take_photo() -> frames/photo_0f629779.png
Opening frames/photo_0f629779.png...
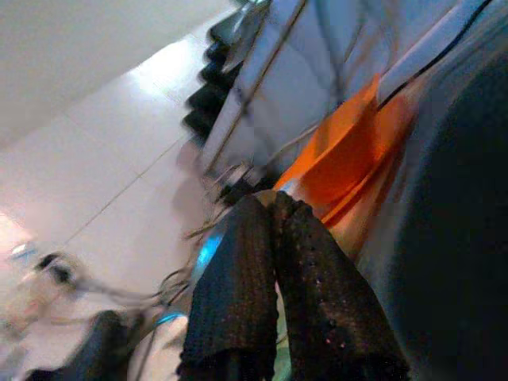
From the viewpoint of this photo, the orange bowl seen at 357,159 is 312 mm away.
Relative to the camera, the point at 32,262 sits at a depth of 715 mm.
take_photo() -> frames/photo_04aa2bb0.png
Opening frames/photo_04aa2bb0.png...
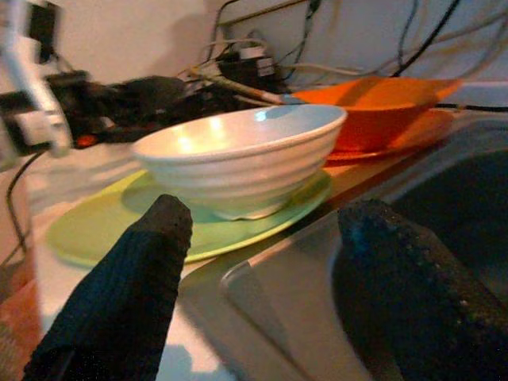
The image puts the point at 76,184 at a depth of 428 mm.
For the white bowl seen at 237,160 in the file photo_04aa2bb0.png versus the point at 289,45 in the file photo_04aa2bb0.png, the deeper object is the point at 289,45 in the file photo_04aa2bb0.png.
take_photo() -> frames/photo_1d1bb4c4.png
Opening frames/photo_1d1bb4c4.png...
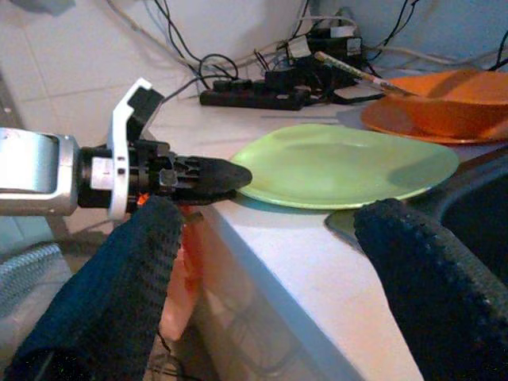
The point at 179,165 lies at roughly 284 mm from the camera.
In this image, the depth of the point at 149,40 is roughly 733 mm.
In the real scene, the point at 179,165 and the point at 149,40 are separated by 578 mm, point to point.
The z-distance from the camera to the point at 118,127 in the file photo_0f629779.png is 904 mm.
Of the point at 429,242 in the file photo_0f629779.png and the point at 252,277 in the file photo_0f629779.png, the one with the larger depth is the point at 429,242 in the file photo_0f629779.png.
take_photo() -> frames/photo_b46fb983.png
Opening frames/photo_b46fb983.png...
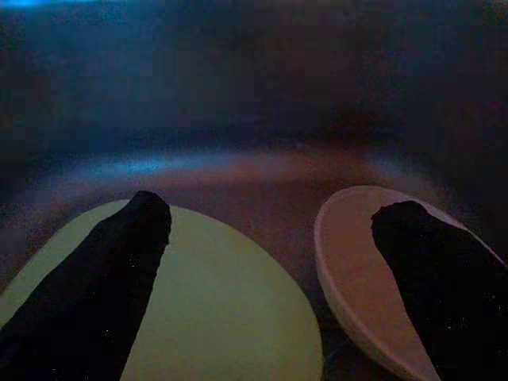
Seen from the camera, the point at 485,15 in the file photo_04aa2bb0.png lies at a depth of 377 mm.
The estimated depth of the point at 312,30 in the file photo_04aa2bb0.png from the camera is 599 mm.
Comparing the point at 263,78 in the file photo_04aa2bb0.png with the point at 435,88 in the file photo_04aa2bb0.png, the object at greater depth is the point at 263,78 in the file photo_04aa2bb0.png.
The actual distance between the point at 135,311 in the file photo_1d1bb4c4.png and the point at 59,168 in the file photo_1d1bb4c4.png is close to 200 mm.
